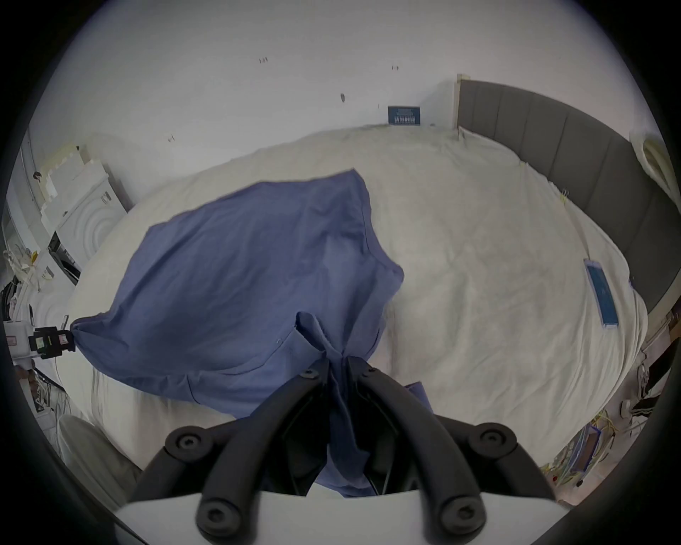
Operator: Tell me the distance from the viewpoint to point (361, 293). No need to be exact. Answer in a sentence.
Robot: I'd say 23cm.
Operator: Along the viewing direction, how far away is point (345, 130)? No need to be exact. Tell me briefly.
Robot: About 79cm from the camera.
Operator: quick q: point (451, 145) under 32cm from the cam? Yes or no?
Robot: no
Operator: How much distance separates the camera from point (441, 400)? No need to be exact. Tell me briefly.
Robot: 16cm from the camera.
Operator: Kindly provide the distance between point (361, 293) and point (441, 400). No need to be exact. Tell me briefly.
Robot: About 15cm.
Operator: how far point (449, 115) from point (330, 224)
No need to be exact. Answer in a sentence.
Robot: I'd say 110cm.
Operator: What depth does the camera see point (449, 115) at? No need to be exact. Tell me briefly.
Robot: Around 77cm.
